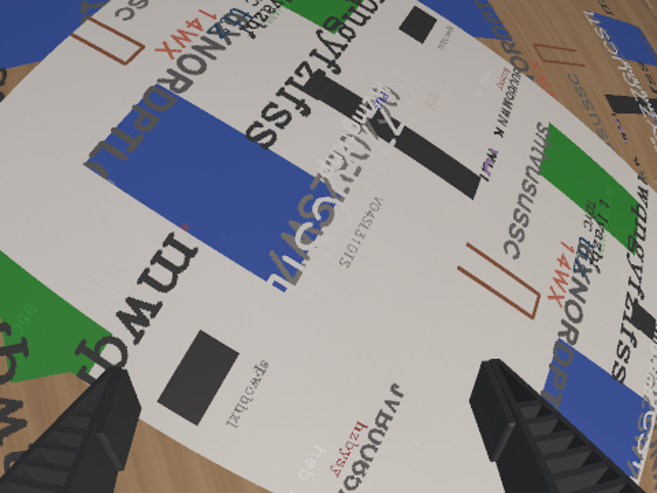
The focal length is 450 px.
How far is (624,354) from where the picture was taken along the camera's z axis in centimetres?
16.7

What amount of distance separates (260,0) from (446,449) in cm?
18.2

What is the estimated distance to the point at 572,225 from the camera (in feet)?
0.584

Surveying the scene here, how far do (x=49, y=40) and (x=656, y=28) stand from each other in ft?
1.502

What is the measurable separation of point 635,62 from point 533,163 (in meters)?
0.184

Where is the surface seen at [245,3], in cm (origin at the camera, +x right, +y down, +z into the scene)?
(-3.3, -9.9, 16.4)

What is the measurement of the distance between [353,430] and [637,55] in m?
0.330

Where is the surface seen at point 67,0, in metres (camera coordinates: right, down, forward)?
(-0.104, -0.099, 0.142)

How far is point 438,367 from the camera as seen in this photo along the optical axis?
139 mm

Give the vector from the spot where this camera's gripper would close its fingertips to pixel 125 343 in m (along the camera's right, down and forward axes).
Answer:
(-0.050, -0.008, 0.010)

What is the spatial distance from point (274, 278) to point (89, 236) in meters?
0.057

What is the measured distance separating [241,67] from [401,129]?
0.208 ft

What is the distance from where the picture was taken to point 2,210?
113 millimetres

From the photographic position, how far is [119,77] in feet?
0.452

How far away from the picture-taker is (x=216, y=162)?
0.139 m

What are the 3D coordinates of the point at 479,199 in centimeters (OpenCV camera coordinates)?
(5.8, -1.8, 16.5)

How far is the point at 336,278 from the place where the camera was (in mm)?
138

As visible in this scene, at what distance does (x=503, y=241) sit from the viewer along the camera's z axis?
0.533 ft

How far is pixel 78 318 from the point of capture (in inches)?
4.40
